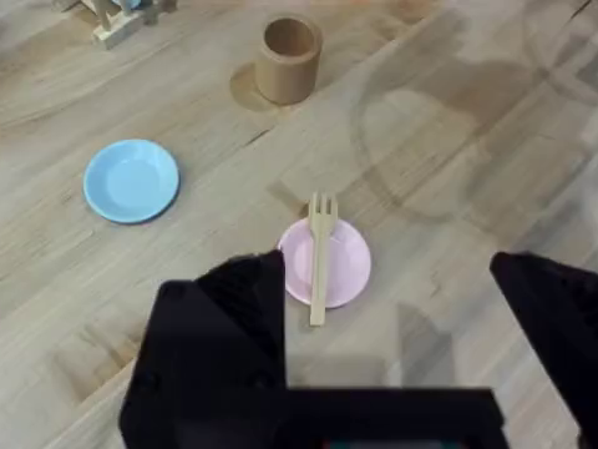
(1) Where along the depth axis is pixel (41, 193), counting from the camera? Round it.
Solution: approx. 38 cm
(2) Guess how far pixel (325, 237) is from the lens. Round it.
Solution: approx. 38 cm
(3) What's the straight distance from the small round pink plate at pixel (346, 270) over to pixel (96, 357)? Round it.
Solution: approx. 21 cm
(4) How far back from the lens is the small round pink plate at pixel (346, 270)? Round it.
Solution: approx. 38 cm
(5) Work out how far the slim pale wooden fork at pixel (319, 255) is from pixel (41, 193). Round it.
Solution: approx. 24 cm
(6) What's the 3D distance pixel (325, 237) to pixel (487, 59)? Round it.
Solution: approx. 28 cm
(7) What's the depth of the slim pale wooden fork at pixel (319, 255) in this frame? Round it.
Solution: approx. 38 cm
